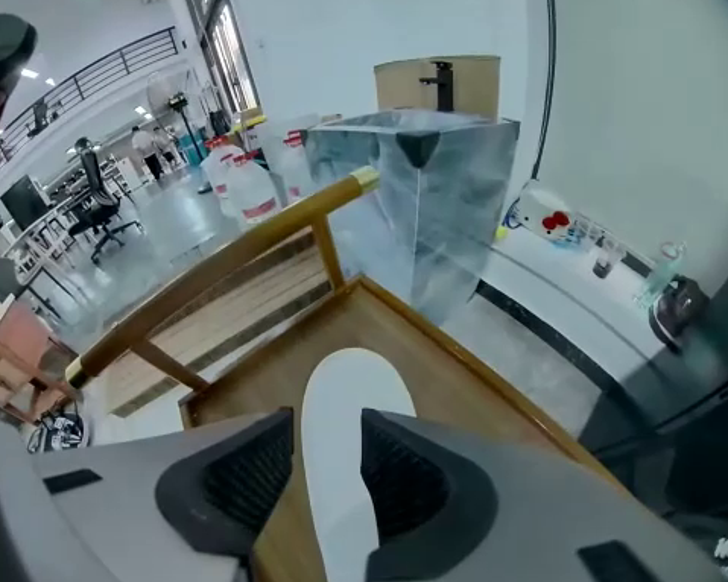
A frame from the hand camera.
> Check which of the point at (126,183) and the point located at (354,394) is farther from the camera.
point at (126,183)
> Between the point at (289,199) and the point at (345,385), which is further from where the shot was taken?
point at (289,199)
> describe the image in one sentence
A wide-angle gripper view of a white, rounded, elongated object between the two jaws over a brown tray-like cart, with a black faucet, large jugs and an office area behind.
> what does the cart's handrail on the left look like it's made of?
It looks like wood, with gold-coloured caps on the ends.
